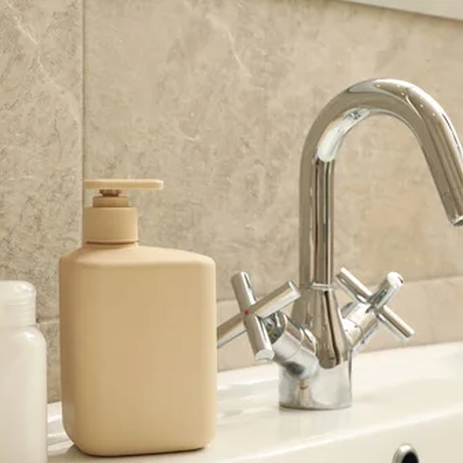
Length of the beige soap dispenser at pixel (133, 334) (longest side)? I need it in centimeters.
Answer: It comes to about 17.1 centimeters.
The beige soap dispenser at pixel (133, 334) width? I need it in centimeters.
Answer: roughly 9.5 centimeters
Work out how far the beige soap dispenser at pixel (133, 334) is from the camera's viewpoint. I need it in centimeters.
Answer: Roughly 92.8 centimeters from the viewpoint.
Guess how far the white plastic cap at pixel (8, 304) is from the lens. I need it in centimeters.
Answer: Roughly 90.2 centimeters from the viewpoint.
